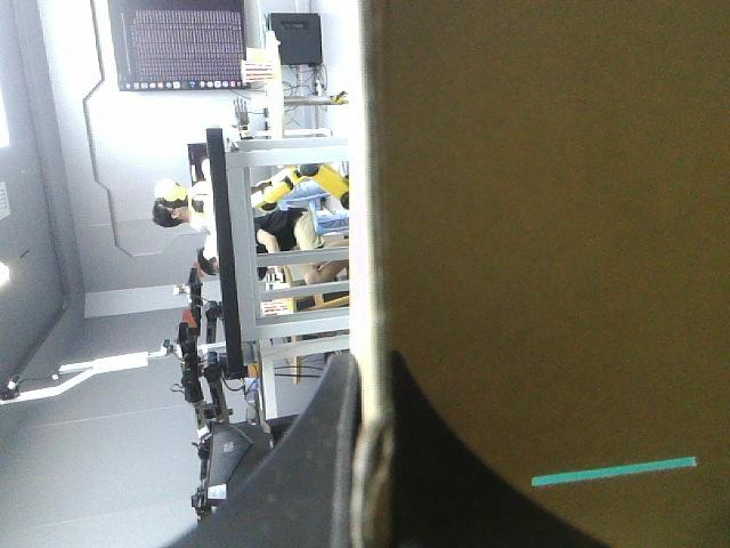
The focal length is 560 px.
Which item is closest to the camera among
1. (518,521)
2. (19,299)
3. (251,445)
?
(518,521)

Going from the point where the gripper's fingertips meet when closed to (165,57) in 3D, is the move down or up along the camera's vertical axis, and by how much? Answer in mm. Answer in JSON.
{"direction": "up", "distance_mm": 1616}

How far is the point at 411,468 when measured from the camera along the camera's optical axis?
0.075 meters

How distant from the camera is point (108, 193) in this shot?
16.570ft

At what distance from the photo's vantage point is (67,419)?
403.2 cm

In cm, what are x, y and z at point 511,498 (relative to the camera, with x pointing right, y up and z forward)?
(1.8, -3.0, 6.8)

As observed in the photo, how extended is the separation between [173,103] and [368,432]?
5.255 m

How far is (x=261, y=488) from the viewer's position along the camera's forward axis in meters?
0.071

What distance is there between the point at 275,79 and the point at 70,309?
3445 millimetres

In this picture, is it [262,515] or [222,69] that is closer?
[262,515]

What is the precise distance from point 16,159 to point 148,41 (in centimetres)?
141.2

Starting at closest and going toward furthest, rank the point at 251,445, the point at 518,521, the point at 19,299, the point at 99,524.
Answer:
the point at 518,521
the point at 251,445
the point at 99,524
the point at 19,299

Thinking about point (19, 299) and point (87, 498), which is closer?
point (87, 498)

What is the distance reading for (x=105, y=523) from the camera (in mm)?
3246

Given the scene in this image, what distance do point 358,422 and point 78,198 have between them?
5539mm

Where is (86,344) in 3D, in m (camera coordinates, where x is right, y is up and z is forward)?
(-2.372, -0.852, 4.923)

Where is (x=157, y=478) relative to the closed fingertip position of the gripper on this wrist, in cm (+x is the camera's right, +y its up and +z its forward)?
(-126.4, -142.4, 343.3)

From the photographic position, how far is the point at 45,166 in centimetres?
488.0

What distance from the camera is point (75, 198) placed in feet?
16.455

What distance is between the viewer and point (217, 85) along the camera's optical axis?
493.9cm

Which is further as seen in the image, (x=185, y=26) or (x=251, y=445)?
(x=185, y=26)

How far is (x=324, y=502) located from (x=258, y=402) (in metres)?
2.291

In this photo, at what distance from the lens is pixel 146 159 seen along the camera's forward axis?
16.536 feet

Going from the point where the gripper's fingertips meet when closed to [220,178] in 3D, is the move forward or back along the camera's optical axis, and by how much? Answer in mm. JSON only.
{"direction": "forward", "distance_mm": 1410}

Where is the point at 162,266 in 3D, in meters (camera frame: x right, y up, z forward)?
(-1.879, -0.197, 5.378)

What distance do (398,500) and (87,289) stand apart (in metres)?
5.844

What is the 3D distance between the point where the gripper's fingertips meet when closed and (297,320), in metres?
1.901
